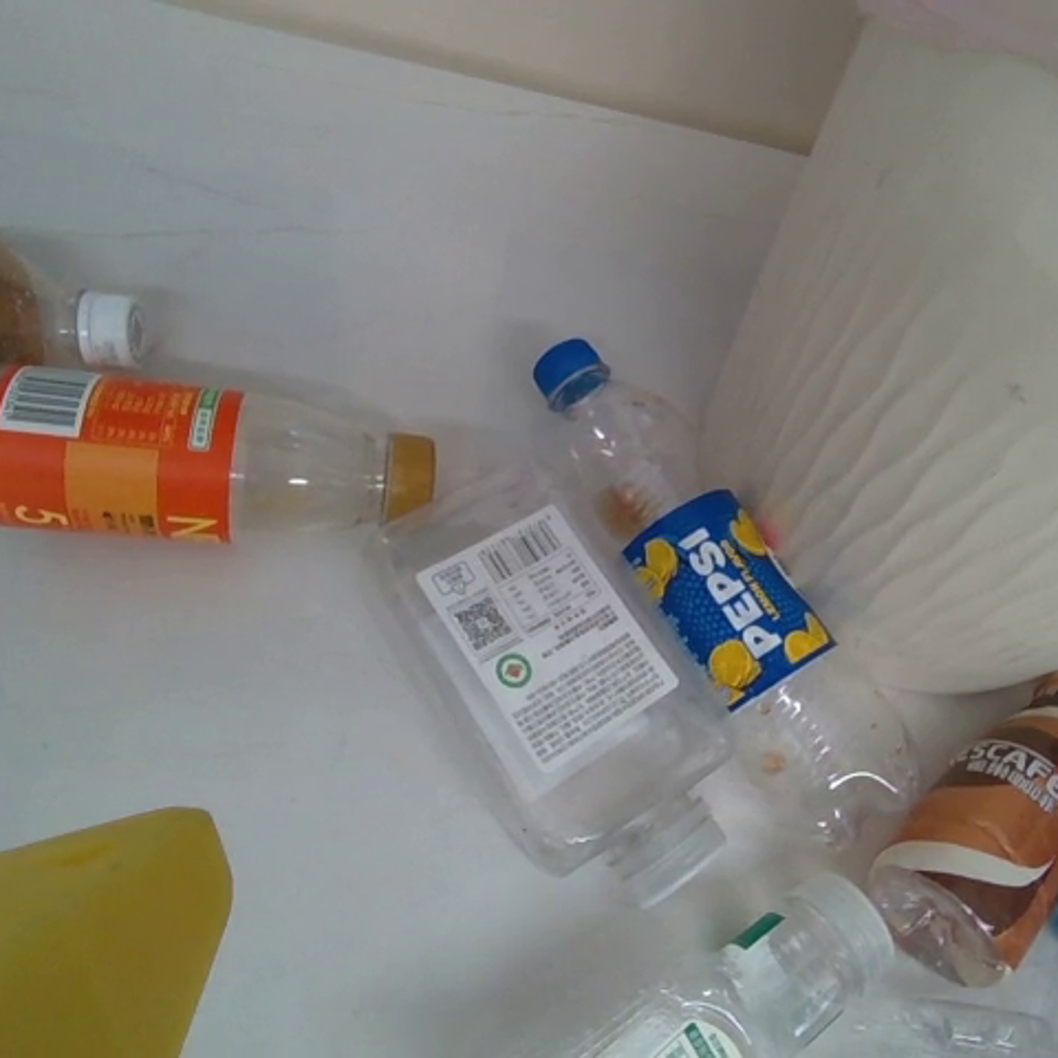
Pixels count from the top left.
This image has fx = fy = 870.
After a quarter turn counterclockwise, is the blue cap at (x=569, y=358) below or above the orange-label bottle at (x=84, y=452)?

above

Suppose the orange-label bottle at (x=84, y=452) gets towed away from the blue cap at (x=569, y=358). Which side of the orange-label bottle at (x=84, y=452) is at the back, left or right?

right

